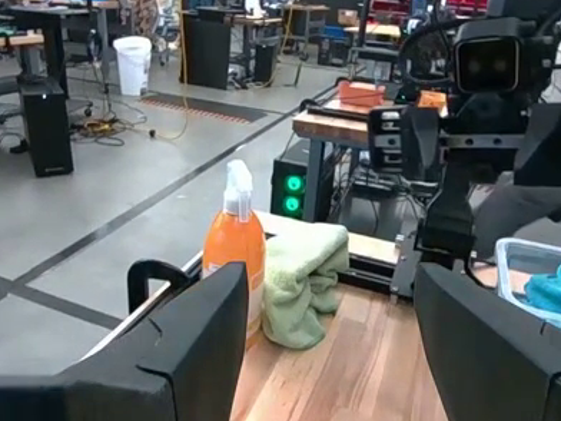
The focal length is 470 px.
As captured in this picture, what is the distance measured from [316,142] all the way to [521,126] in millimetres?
1631

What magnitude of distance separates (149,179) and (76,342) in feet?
5.61

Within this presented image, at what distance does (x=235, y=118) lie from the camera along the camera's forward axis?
16.341 feet

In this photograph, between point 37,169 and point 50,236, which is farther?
point 37,169

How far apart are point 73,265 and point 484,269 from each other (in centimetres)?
205.1

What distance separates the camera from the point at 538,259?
64.5 cm

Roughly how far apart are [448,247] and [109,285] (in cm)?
185.5

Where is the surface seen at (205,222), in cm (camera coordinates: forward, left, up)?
(283.5, 45.4, -7.3)

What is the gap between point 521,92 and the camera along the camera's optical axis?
350mm

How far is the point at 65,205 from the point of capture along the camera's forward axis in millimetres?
2938

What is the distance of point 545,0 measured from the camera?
14.40 inches

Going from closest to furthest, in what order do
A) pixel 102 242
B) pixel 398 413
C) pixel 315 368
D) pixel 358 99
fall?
pixel 398 413 < pixel 315 368 < pixel 358 99 < pixel 102 242

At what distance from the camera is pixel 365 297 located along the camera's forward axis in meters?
0.77

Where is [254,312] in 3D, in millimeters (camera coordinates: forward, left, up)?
(620, 35, -136)

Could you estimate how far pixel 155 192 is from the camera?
10.411 ft

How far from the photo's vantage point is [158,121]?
4.65 metres

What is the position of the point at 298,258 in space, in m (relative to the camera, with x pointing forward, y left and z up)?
(0.676, -0.026, -0.069)

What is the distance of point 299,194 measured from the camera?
92.75 inches

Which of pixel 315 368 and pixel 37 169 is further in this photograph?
pixel 37 169

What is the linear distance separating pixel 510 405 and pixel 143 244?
261.9 centimetres

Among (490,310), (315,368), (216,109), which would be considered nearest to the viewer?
(490,310)

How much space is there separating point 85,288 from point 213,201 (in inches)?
44.38
